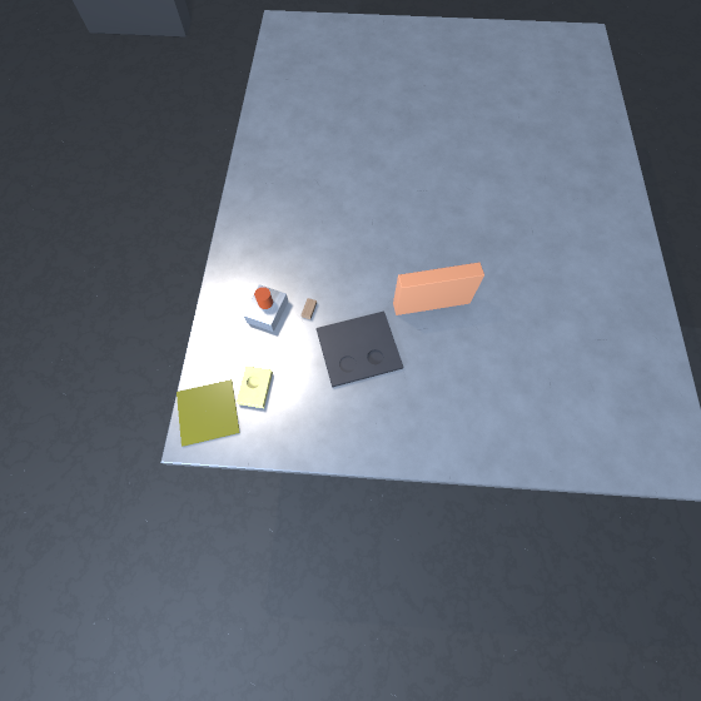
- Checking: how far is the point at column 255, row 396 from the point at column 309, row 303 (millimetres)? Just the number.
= 218
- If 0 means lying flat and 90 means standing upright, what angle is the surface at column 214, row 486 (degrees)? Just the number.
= 0
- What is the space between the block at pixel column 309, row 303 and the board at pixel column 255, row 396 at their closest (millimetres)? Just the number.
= 130
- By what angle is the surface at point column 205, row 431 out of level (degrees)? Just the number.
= 0
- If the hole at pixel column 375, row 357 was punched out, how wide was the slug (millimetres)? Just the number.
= 32
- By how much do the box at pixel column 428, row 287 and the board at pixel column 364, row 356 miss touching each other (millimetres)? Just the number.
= 22
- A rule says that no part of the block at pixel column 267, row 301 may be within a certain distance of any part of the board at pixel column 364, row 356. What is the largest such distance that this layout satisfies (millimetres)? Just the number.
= 79
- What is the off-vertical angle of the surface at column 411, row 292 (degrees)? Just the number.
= 2
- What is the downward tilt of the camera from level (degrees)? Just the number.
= 67
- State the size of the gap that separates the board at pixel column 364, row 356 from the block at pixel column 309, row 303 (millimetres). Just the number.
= 26
